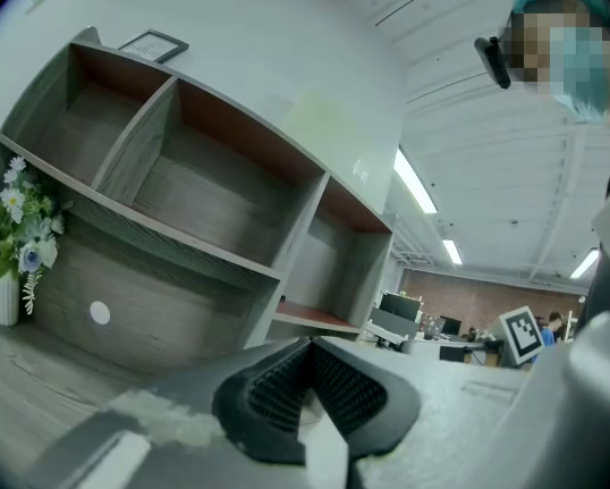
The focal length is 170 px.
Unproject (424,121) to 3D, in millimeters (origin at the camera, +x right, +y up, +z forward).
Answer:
(1225, 1275, 1332)

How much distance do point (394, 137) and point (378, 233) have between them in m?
0.56

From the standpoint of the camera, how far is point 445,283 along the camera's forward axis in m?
3.81

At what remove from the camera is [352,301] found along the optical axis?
1.467 ft

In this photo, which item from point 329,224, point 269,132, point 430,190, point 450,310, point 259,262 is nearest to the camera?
point 269,132

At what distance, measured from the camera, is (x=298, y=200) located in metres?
0.36

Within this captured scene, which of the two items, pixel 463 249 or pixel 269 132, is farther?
pixel 463 249

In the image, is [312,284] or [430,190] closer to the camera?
[312,284]

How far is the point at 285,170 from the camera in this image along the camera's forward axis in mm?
357

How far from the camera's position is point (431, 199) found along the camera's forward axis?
1.80 meters

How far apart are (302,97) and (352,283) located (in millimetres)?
583

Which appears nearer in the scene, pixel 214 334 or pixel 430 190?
pixel 214 334

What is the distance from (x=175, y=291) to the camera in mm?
290

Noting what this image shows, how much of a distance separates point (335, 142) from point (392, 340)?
2.37 m

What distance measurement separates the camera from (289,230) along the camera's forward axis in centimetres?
32.6

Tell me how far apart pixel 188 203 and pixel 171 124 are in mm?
161

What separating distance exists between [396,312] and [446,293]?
9.599 ft

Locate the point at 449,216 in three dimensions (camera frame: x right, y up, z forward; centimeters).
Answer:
(250.0, 51.0, 242.5)

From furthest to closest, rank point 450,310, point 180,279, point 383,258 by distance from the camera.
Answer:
point 450,310 > point 383,258 > point 180,279

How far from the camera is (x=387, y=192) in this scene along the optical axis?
25.03 inches

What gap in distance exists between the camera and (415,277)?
4540 millimetres

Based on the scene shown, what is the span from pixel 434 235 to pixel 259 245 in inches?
153.12

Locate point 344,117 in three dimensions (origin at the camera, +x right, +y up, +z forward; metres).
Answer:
(0.137, 0.449, 0.518)
